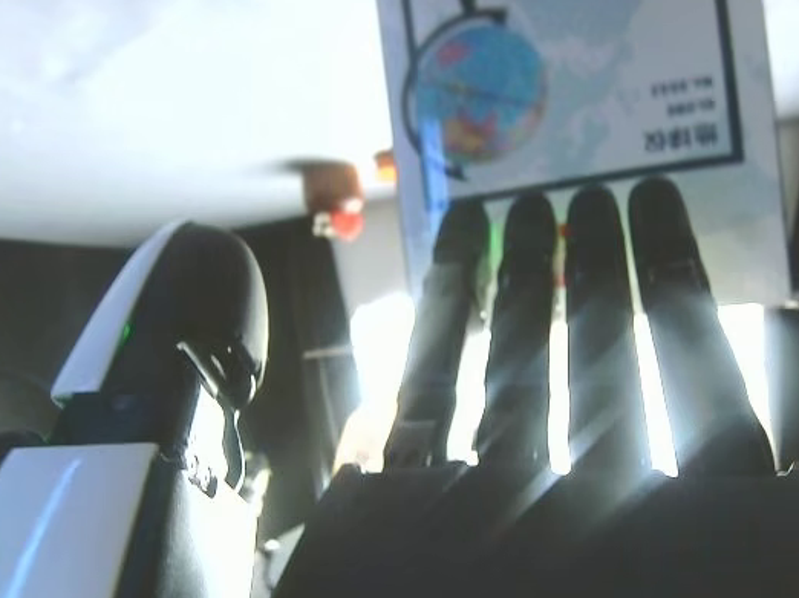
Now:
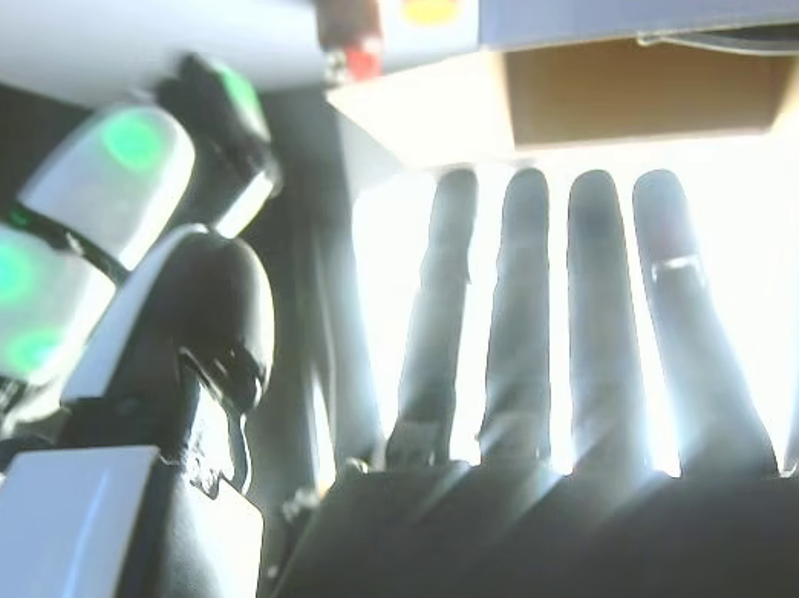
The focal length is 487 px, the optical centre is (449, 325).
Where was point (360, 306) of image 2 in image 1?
[364, 415]
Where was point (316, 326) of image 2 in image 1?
[323, 438]
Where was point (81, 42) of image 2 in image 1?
[99, 213]
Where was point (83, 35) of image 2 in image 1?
[100, 210]
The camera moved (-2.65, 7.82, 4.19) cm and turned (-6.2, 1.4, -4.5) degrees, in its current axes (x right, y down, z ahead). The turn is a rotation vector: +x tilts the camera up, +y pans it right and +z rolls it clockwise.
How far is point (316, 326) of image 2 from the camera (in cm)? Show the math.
Same point in image 1: (323, 438)
Lens distortion: small
Without the rotation = (323, 438) rotated by (6.2, -1.4, 4.5) degrees = (306, 374)
Parallax in y = 374 − 326 = 48 px
Pixels from centre = 374 − 325 = 49 px
Depth = (focal length × move down − pixels from centre × move ahead) ÷ parallax = (487 × 7.82 − 49 × 4.19) ÷ 48 = (3808.34 − 205.31) ÷ 48 = 3603.03 ÷ 48 = 75.1 cm
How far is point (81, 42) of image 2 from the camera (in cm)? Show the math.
Same point in image 1: (99, 213)
Lens distortion: too large to triangulate
Depth by eye ≈ 50.2 cm
